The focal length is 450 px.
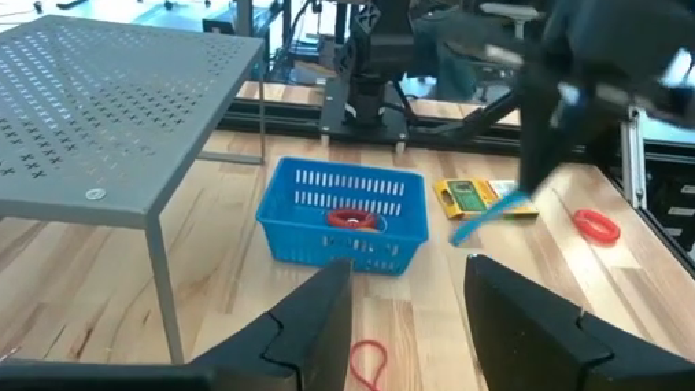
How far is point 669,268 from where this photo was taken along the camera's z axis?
0.47 m

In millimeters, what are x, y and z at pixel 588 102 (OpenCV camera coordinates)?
(144, -56, 256)

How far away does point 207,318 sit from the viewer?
36.9 cm

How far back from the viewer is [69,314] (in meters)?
0.36

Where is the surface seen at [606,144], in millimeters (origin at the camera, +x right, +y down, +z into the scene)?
(389, -76, 640)

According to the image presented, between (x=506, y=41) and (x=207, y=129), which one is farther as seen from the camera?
(x=207, y=129)

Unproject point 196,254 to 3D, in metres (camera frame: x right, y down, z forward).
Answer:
(-0.142, 0.056, 0.431)

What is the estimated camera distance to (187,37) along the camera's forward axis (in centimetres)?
47.3

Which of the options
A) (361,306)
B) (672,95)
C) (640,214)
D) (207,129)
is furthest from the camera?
(640,214)

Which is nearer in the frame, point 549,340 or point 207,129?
point 549,340

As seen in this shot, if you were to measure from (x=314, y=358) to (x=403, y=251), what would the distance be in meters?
0.34

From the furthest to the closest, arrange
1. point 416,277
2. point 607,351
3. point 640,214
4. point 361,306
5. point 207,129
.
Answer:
point 640,214 > point 416,277 > point 361,306 > point 207,129 > point 607,351

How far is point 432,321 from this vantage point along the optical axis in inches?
15.15

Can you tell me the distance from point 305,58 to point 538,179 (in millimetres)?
2761

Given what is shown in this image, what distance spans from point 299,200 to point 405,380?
0.766 feet

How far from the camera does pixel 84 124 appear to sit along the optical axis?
0.30 metres

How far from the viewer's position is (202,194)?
20.14 inches

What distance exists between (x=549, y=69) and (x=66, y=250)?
1.408 ft

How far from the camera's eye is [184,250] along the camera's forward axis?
0.43 metres

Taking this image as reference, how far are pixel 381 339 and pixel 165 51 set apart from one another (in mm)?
334

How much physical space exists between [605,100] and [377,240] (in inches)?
8.24

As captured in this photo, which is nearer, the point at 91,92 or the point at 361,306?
the point at 91,92

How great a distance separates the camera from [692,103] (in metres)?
0.24
